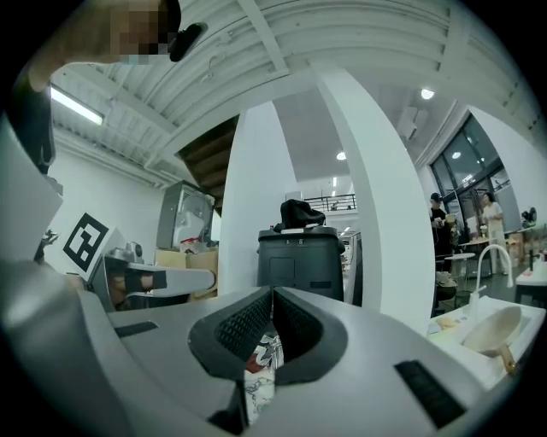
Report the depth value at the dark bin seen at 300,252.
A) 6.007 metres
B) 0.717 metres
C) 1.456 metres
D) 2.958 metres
B

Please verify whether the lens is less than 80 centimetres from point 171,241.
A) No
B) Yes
A

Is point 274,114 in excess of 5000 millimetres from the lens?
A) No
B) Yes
A

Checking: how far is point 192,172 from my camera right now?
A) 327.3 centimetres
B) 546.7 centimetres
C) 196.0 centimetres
C

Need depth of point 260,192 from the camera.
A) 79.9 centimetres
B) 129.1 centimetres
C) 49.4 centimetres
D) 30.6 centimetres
B

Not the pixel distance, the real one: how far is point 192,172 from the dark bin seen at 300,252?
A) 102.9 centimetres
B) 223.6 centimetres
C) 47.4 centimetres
B

